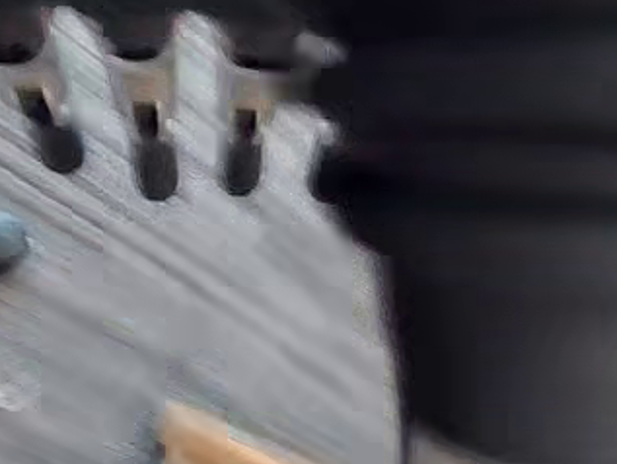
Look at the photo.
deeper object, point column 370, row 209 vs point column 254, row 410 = point column 254, row 410
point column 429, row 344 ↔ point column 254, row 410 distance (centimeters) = 64.3
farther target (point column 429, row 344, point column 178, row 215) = point column 178, row 215
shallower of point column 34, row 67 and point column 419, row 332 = point column 419, row 332
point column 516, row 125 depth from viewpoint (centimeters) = 5.1
